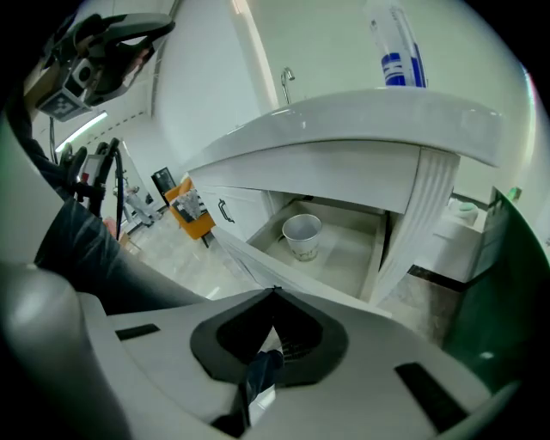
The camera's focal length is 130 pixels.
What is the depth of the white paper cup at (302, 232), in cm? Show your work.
True size ≈ 10.1 cm
Endpoints: (302, 214), (302, 260)
Size in the image = 260 − 214 = 46 px
Depth = focal length × true size ÷ size in the image = 130 × 10.1 ÷ 46 = 28.5 cm
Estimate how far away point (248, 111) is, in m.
0.685
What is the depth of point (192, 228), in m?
1.099
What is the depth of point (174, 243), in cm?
151.0
